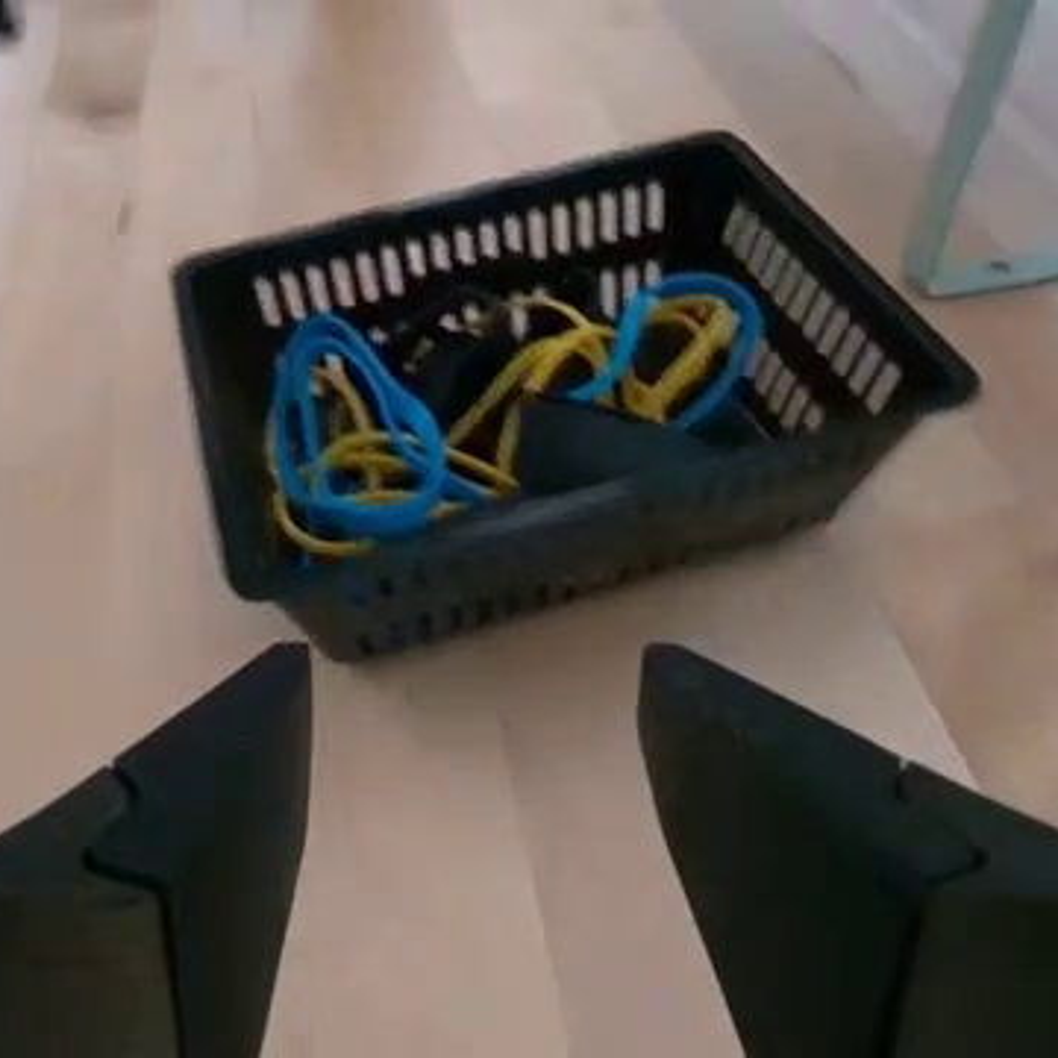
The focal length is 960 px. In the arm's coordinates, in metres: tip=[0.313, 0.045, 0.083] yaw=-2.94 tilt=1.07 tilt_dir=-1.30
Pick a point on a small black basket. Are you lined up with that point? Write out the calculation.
Small black basket: pixel (642, 216)
Going straight down, the gripper lands at: (516, 951)
Error right in the image ≈ 0.050 m
Error up in the image ≈ 0.181 m
Image right, in the arm's axes = (cos(yaw), sin(yaw)) = (cos(-2.94), sin(-2.94)) = (-0.980, -0.200)
Image up, in the arm's axes = (-sin(yaw), cos(yaw)) = (0.200, -0.980)
Move = error right * image right + error up * image up = 0.050 * (-0.980, -0.200) + 0.181 * (0.200, -0.980) = (-0.013, -0.187) m
New position = tip + move = (0.313, 0.045) + (-0.013, -0.187) = (0.300, -0.142) m
Length of the move = sqrt((-0.013)^2 + (-0.187)^2) = 0.187 m
Lined up (within 0.02 m)? 0.187 >= 0.02, so no
